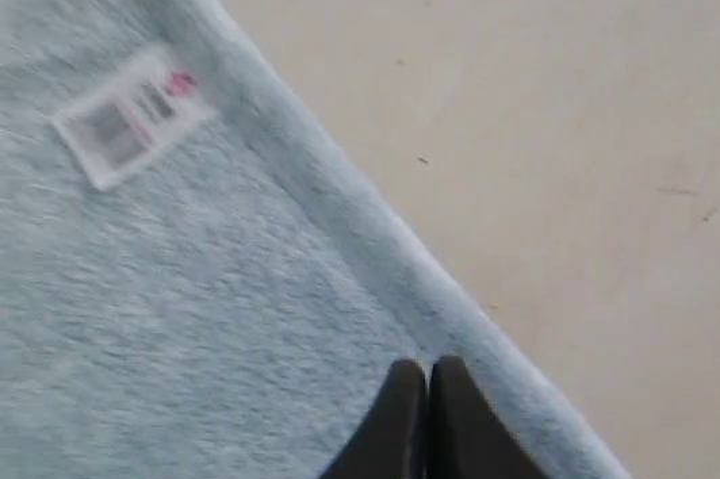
Need to know how long the white label seen at (133, 115) is before moving on.
About 52 millimeters.
To pick up the white label seen at (133, 115), how wide is it across?
About 37 millimeters.
How far off is the white label seen at (133, 115) from whoever took this picture?
About 248 millimeters.
